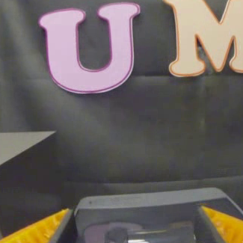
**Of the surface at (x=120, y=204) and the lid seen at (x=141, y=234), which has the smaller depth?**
The lid seen at (x=141, y=234) sits closer.

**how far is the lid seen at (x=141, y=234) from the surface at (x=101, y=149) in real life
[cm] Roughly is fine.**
~31 cm

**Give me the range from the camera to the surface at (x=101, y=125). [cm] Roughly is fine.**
About 66 cm.

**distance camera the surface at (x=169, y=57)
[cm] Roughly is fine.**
The depth is 62 cm.

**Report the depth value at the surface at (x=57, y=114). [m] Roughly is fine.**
About 0.66 m from the camera.

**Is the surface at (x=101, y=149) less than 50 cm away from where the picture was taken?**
no

